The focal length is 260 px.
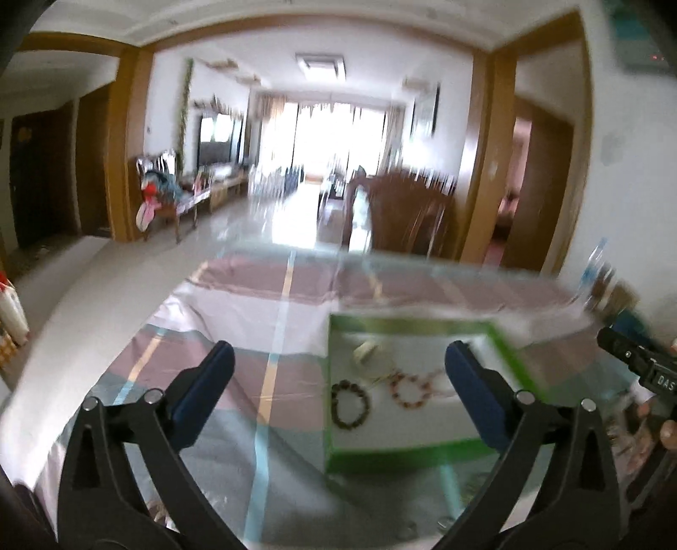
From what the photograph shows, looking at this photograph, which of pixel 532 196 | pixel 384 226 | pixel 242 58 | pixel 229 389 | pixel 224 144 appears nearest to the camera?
pixel 229 389

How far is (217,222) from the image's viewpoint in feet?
10.538

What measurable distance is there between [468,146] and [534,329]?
7.072 ft

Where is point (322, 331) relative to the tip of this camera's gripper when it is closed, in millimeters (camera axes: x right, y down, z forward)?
(-27, 69, 287)

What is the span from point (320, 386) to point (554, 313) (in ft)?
2.209

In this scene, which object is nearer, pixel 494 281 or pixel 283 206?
pixel 494 281

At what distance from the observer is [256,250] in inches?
26.21

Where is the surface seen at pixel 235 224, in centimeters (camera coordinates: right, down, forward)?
(-137.1, -58.5, 321.5)

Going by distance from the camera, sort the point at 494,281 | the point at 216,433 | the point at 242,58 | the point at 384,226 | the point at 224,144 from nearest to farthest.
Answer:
the point at 216,433, the point at 494,281, the point at 384,226, the point at 242,58, the point at 224,144

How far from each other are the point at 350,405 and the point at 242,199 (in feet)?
15.655

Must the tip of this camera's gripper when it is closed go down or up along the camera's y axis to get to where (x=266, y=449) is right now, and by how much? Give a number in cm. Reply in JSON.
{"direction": "down", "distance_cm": 15.4}

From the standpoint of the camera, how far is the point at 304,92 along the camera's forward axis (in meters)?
4.787

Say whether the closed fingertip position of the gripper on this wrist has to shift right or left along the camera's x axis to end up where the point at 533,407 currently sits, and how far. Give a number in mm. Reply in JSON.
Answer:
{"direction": "right", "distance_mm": 61}

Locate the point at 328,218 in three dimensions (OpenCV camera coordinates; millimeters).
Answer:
(-147, -711, 3679)

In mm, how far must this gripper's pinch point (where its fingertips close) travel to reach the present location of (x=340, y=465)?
157

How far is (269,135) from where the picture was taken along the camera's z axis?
524.9 cm

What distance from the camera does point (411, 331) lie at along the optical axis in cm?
37.2

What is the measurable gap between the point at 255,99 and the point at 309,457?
630.1 cm

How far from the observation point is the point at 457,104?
8.062 ft

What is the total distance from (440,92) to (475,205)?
2.201m

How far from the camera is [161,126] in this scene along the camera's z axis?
2.423 m

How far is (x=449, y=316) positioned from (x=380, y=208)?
0.619m

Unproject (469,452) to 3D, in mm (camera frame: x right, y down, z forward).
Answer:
(136, 192, 195)

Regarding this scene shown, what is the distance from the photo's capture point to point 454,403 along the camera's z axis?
0.300 m

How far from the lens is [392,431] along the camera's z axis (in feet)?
0.855

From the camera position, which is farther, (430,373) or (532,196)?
(532,196)

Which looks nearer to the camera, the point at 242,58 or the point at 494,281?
the point at 494,281
